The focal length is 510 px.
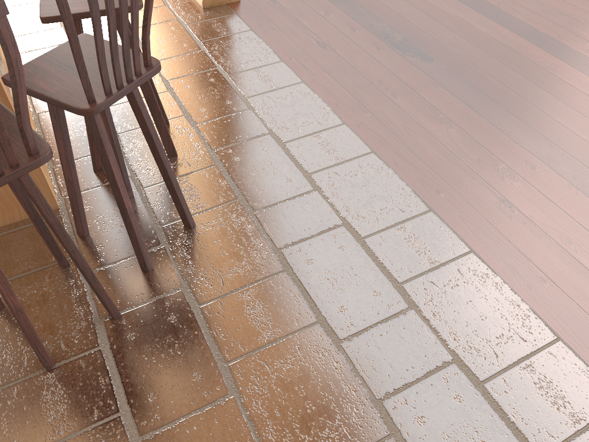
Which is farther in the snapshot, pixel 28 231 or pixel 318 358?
pixel 28 231

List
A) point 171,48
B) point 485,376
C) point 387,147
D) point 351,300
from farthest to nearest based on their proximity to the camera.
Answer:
1. point 171,48
2. point 387,147
3. point 351,300
4. point 485,376

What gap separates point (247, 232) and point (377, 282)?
66 centimetres

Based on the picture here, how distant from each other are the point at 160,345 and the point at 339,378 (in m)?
0.71

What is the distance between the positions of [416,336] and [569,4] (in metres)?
3.56

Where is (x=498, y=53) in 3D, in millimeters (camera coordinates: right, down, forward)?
(1452, -1194, 3632)

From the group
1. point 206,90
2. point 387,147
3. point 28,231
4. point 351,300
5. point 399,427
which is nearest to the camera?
point 399,427

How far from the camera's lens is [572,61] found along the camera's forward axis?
3.56 meters

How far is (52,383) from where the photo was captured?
1.91m

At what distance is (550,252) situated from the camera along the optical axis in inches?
93.0

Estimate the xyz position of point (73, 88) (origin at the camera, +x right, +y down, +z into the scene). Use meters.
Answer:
(-0.75, -0.45, 1.74)

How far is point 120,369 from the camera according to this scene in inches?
76.8

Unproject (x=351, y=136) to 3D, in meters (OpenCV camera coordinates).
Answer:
(0.33, -0.49, 2.96)

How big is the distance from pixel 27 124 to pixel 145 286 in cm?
97

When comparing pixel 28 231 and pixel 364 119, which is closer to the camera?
pixel 28 231

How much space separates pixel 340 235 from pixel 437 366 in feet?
2.47

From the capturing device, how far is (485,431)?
5.90 feet

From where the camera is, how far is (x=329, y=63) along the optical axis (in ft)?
11.6

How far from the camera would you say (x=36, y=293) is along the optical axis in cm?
219

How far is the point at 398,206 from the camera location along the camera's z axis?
8.41ft

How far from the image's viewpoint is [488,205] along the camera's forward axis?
8.45ft

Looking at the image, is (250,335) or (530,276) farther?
(530,276)

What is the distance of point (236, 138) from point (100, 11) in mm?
1007
